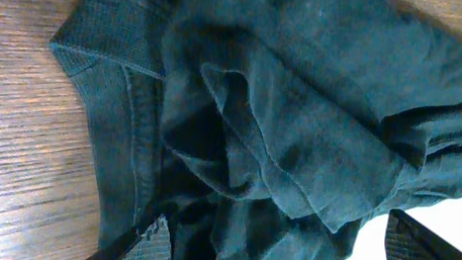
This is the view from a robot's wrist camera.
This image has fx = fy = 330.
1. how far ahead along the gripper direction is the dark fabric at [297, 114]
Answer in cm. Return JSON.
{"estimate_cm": 4.8}
